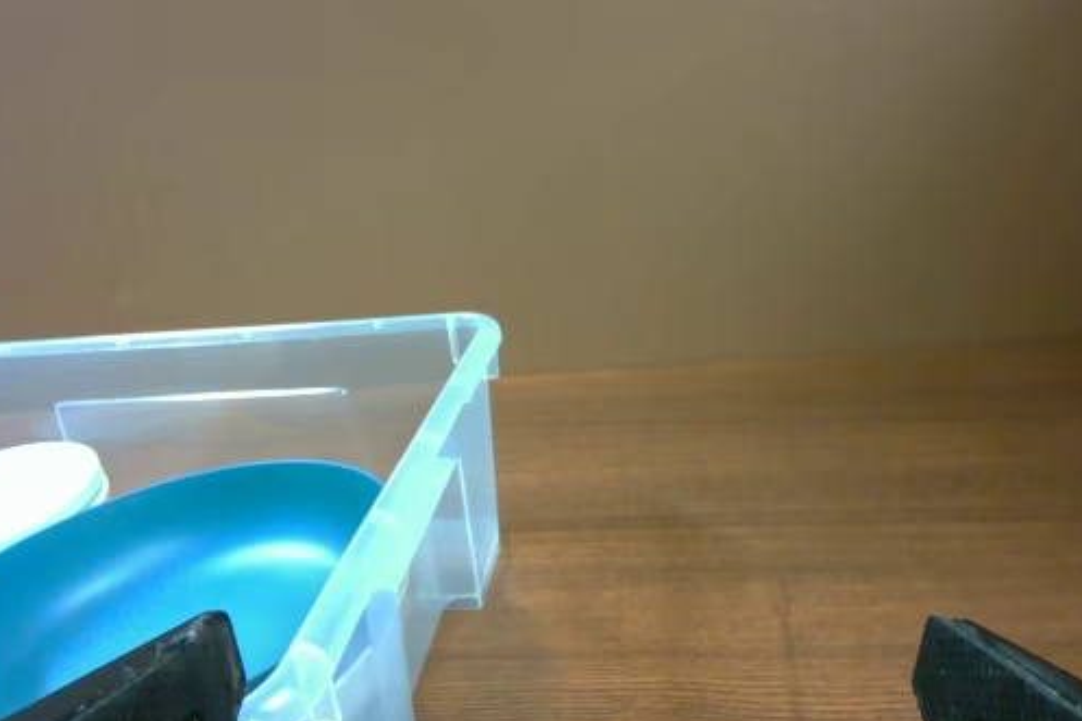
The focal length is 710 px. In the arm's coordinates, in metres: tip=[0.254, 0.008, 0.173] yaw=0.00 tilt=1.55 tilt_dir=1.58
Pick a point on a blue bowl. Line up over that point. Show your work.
Blue bowl: pixel (125, 569)
Where the gripper would land: below the image
Error right in the image ≈ -0.258 m
Error up in the image ≈ 0.210 m
Image right, in the arm's axes = (cos(yaw), sin(yaw)) = (cos(0.00), sin(0.00)) = (1.000, 0.000)
Image up, in the arm's axes = (-sin(yaw), cos(yaw)) = (0.000, 1.000)
Move = error right × image right + error up × image up = -0.258 × (1.000, 0.000) + 0.210 × (0.000, 1.000) = (-0.258, 0.210) m
Target = tip + move = (0.254, 0.008) + (-0.258, 0.210) = (-0.004, 0.218) m
Distance to move = √((-0.258)² + 0.210²) = 0.333 m
Lined up to begin with (within 0.02 m)? 0.333 ≥ 0.02, so no
